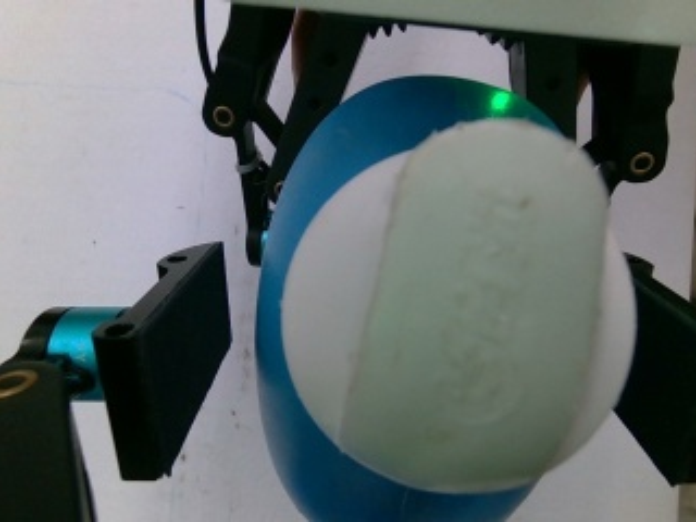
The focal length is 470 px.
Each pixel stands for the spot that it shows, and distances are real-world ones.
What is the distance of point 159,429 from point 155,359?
11mm

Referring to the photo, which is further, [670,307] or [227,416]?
[227,416]

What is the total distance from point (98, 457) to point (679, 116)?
413mm

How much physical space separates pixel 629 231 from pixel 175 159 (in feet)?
0.932

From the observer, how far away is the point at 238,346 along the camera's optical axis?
0.291m

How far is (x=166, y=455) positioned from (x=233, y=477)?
0.238m

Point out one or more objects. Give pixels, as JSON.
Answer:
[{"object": "white cap", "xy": [460, 303]}]

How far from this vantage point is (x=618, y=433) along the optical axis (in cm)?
27.2

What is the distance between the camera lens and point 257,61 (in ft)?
0.345

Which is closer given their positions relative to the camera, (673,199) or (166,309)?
(166,309)

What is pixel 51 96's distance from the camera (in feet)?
1.023

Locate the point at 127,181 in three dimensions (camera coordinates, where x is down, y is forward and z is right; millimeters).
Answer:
(-51, 304, -142)

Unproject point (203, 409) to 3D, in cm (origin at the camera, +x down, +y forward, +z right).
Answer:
(9.2, 29.1, -8.9)

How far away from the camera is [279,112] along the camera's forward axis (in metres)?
0.299

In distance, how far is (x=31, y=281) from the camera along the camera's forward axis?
0.999 feet

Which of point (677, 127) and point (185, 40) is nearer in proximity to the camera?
point (677, 127)

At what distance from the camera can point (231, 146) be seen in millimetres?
300

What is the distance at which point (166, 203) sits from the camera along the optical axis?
0.988 ft
